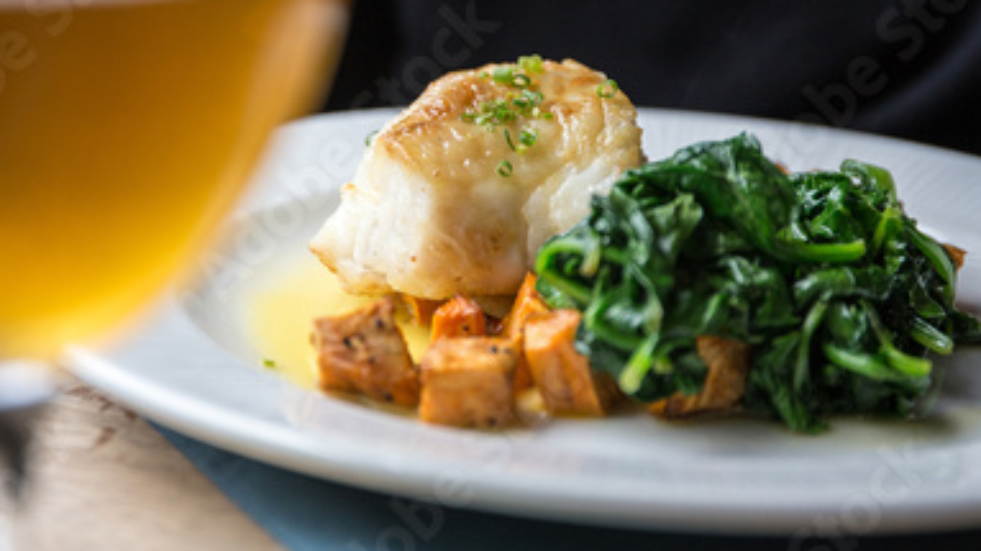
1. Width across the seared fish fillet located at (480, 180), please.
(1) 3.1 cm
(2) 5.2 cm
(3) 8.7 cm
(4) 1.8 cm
2
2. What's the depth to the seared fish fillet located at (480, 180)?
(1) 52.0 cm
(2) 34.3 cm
1
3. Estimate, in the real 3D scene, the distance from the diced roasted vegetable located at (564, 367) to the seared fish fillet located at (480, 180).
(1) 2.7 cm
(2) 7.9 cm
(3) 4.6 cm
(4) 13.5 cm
2
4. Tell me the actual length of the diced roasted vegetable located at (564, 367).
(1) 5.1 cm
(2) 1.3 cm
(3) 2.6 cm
3
